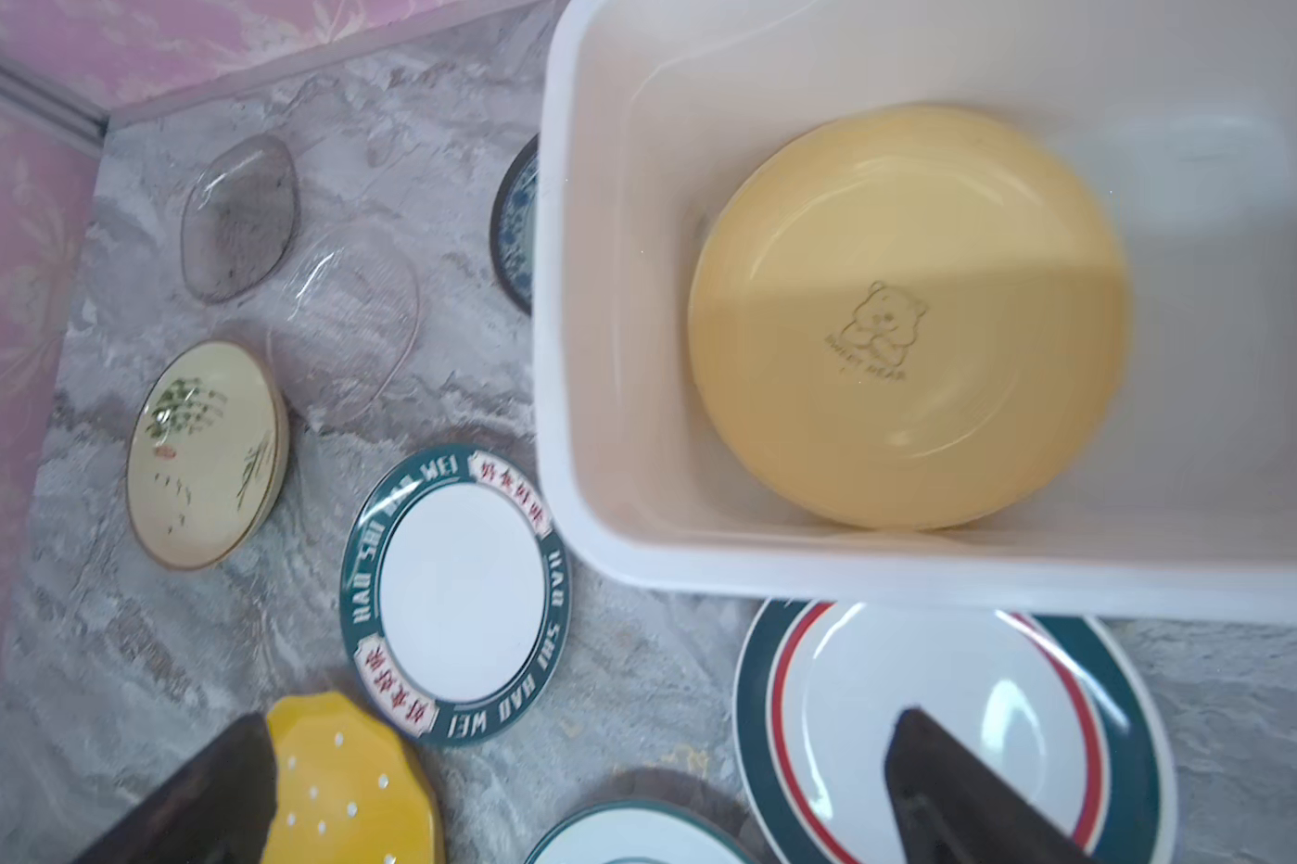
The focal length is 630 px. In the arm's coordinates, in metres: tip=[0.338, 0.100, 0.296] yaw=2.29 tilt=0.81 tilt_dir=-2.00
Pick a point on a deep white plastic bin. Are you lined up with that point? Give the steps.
Deep white plastic bin: pixel (1198, 9)
Going straight down, the gripper lands at: (769, 616)
Gap right in the image ≈ 0.197 m
Gap up in the image ≈ 0.232 m
Image right, in the arm's axes = (cos(yaw), sin(yaw)) = (cos(2.29), sin(2.29)) = (-0.659, 0.752)
Image up, in the arm's axes = (-sin(yaw), cos(yaw)) = (-0.752, -0.659)
Move = gap right × image right + gap up × image up = 0.197 × (-0.659, 0.752) + 0.232 × (-0.752, -0.659) = (-0.304, -0.005) m
Goal = tip + move = (0.338, 0.100) + (-0.304, -0.005) = (0.034, 0.095) m
Distance to move = √((-0.304)² + (-0.005)²) = 0.304 m
Lined up (within 0.02 m)? 0.304 ≥ 0.02, so no
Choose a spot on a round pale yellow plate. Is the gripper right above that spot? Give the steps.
Round pale yellow plate: pixel (908, 299)
Going straight down, the gripper lands at: (769, 616)
Gap right in the image ≈ 0.084 m
Gap up in the image ≈ 0.150 m
Image right, in the arm's axes = (cos(yaw), sin(yaw)) = (cos(2.29), sin(2.29)) = (-0.659, 0.752)
Image up, in the arm's axes = (-sin(yaw), cos(yaw)) = (-0.752, -0.659)
Move = gap right × image right + gap up × image up = 0.084 × (-0.659, 0.752) + 0.150 × (-0.752, -0.659) = (-0.168, -0.036) m
Goal = tip + move = (0.338, 0.100) + (-0.168, -0.036) = (0.170, 0.064) m
Distance to move = √((-0.168)² + (-0.036)²) = 0.172 m
Lined up (within 0.02 m)? 0.172 ≥ 0.02, so no
